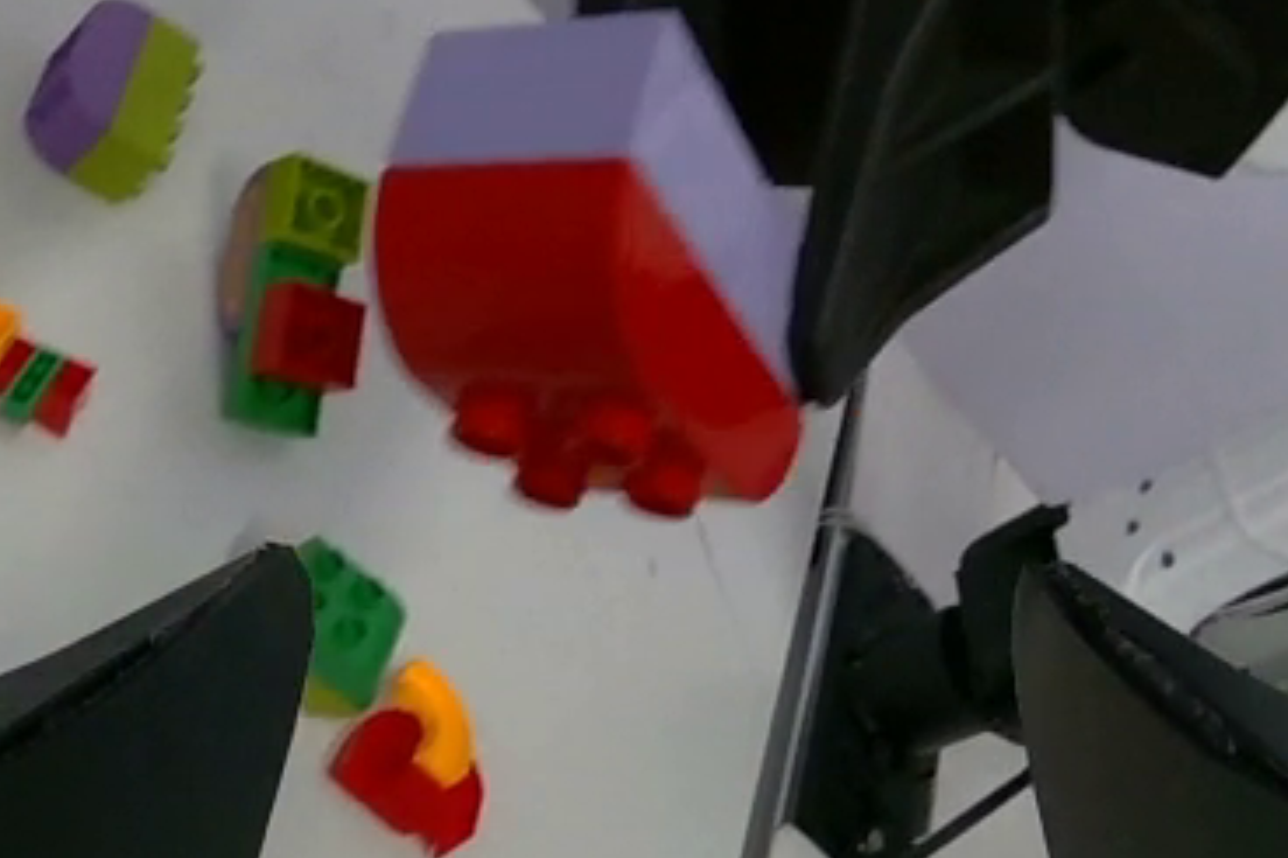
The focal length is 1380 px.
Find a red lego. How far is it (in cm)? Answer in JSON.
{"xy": [547, 302], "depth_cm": 14.8}
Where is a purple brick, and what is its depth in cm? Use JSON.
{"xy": [89, 75], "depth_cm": 45.2}
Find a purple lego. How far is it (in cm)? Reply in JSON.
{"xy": [617, 85], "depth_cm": 14.6}
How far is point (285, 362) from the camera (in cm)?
45.7
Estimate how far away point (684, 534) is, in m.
0.648
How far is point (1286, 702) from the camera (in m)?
0.101
